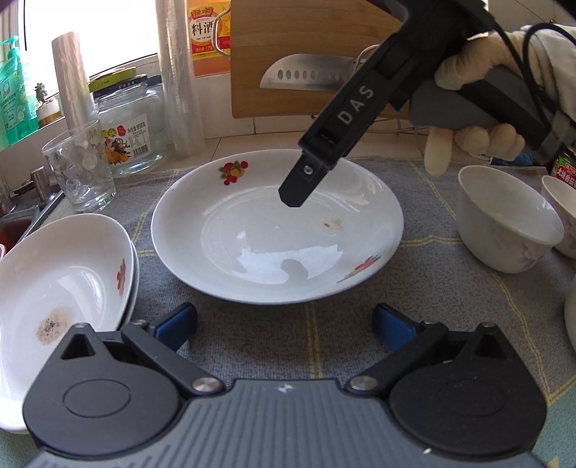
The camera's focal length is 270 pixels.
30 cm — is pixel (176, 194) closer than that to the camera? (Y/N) Y.
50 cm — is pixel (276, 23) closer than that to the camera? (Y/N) Y.
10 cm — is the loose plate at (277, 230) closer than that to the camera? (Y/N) N.
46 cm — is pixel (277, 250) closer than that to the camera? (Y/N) Y.
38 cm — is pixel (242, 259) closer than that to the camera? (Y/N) Y.
